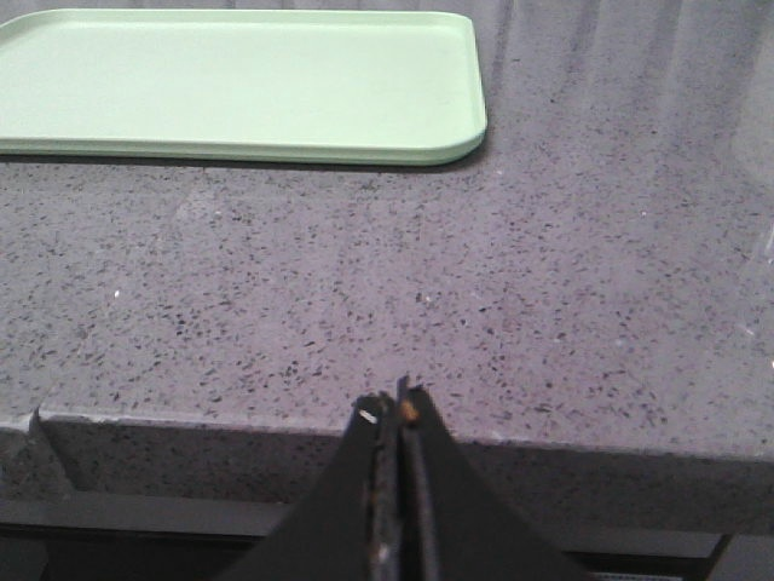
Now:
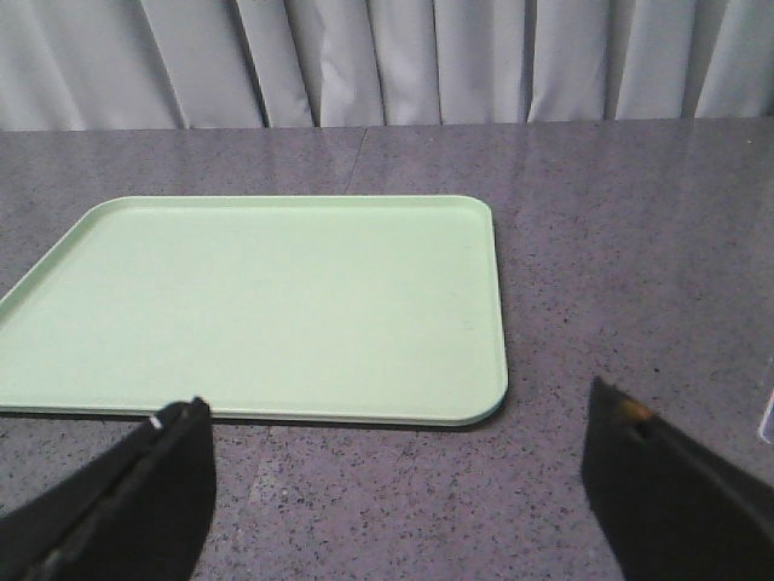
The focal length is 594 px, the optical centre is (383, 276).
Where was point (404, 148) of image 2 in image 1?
out of view
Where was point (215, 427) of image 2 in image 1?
[140, 167]
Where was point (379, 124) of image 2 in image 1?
out of view
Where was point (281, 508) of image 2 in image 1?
[212, 224]
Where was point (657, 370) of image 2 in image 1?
[654, 132]
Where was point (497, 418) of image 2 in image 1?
[473, 163]
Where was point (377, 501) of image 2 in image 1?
[329, 220]
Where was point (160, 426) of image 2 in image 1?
on the gripper
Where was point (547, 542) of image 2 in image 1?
[528, 248]
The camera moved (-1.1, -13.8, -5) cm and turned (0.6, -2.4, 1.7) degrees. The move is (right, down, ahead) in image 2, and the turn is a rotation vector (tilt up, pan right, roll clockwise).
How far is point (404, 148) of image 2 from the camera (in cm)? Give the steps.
Match in image 1: out of view, so can't triangulate
Estimated depth ≈ 66.9 cm
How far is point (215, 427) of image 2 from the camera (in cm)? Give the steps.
Match in image 1: (140, 167)
Lens distortion: small
Corrected for the turn = (140, 167) rotated by (-0.6, 2.4, -1.7) degrees = (166, 182)
Shift in y = 182 - 427 = -245 px
Pixels from centre = 182 - 276 = -94 px
Depth = (focal length * move down - pixels from centre * move ahead) / shift = (594 * (-13.8) - (-94) * (-5)) / (-245) = (-8197.2 - 470) / (-245) = -8667.2 / (-245) = 35.4 cm
